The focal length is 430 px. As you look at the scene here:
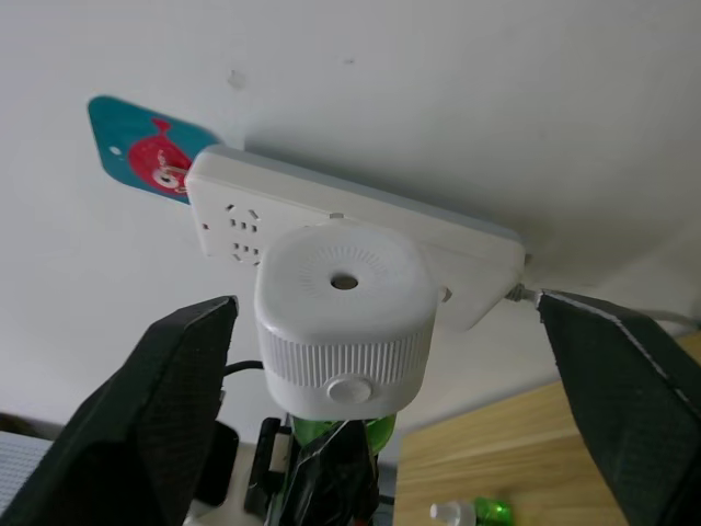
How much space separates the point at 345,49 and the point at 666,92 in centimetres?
14.0

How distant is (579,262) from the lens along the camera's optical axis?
0.28 m

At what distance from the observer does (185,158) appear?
26.5 cm

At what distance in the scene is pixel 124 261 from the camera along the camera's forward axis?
15.34 inches

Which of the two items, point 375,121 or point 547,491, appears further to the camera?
point 547,491

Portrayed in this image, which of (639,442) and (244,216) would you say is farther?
(244,216)

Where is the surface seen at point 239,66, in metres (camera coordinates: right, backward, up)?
(-0.055, -0.208, 0.097)

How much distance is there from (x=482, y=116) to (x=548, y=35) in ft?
0.14

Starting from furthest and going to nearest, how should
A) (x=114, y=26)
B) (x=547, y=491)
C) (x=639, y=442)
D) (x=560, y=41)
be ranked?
(x=547, y=491) → (x=114, y=26) → (x=560, y=41) → (x=639, y=442)

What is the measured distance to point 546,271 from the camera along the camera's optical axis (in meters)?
0.30

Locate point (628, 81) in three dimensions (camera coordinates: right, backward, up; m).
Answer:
(0.118, -0.180, 0.078)

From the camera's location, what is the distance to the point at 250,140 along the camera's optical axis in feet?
0.80

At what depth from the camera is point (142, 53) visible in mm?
210

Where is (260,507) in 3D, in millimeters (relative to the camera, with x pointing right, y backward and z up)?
(-42, -193, -111)

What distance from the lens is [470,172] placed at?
0.770ft

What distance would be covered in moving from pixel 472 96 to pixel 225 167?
0.13 m

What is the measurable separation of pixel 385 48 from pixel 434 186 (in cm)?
8.6

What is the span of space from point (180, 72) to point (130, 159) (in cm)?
8.4

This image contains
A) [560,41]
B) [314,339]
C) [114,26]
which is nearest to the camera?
[314,339]

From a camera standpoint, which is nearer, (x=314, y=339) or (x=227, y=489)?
(x=314, y=339)

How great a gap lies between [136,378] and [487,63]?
0.600 feet

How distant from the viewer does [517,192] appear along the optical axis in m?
0.24

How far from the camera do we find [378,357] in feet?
0.35
